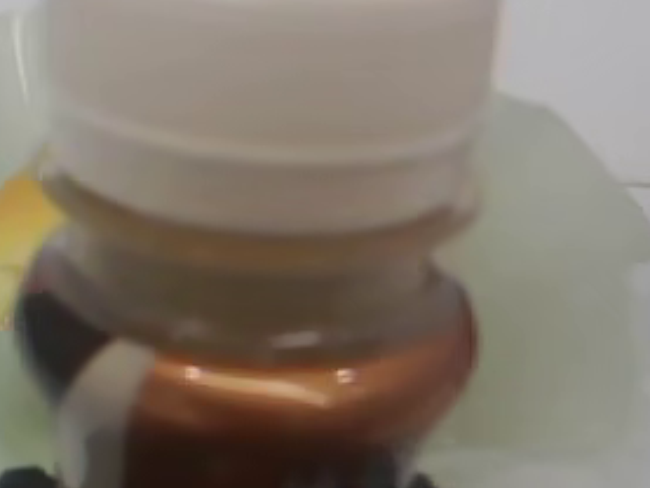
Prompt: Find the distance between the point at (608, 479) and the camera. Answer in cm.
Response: About 27.6 cm from the camera.

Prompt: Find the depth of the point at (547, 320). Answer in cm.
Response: About 26.7 cm from the camera.

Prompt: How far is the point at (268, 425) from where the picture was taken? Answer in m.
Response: Somewhere near 0.078 m.

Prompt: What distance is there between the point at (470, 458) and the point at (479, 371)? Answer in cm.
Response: 2.5 cm

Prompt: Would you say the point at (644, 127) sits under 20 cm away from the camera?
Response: no

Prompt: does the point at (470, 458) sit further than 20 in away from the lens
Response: no

